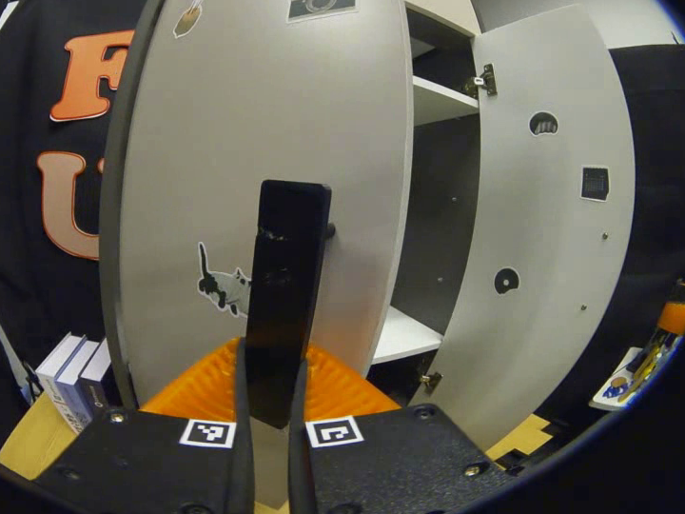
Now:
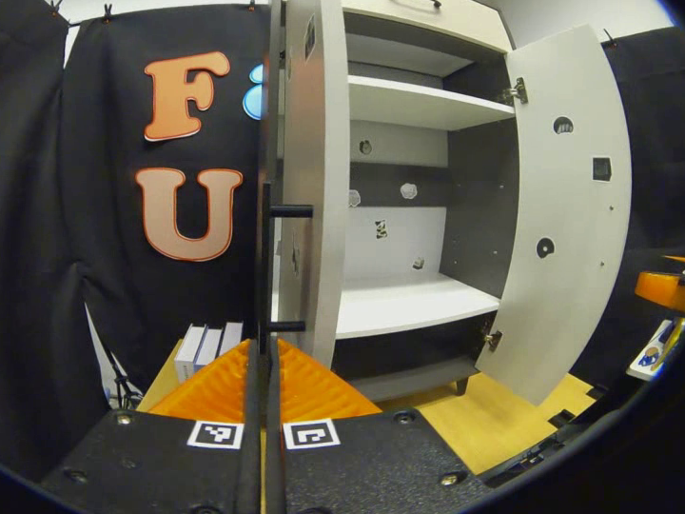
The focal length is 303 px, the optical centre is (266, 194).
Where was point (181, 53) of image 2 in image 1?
[104, 29]
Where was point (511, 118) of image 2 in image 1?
[474, 114]
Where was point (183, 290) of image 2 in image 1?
[82, 290]
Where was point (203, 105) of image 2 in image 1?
[114, 84]
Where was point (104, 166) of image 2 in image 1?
[13, 147]
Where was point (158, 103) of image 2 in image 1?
[70, 80]
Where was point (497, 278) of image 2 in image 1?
[440, 311]
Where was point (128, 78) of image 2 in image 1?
[48, 54]
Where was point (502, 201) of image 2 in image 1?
[453, 215]
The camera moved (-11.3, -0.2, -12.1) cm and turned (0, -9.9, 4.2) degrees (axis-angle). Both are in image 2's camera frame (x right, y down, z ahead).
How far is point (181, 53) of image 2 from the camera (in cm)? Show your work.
Match in image 1: (104, 29)
Lens distortion: too large to triangulate
Depth ≈ 88.5 cm
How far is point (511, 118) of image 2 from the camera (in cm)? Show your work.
Match in image 1: (474, 114)
Lens distortion: too large to triangulate
Depth ≈ 45.6 cm
